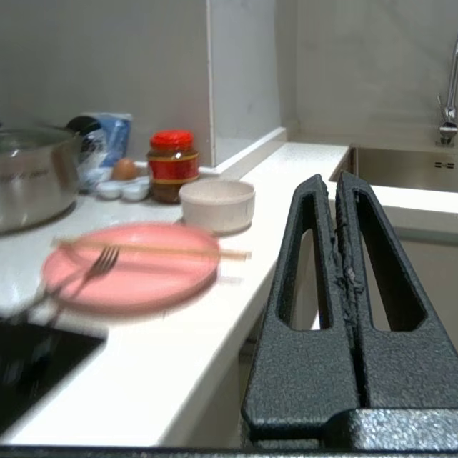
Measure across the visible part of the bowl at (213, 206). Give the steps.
Real size ≈ 10.8 cm
Opposite edges: (181, 206), (254, 206)
Size in pixels = 254 − 181 = 73 px
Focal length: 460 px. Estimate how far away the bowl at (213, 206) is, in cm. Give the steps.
Depth = focal length × real size ÷ size in pixels = 460 × 10.8 ÷ 73 = 68.1 cm
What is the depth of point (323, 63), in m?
1.38
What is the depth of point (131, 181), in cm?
85.5
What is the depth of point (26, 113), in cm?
91.3
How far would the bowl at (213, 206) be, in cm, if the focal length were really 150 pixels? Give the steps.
Depth = focal length × real size ÷ size in pixels = 150 × 10.8 ÷ 73 = 22.2 cm
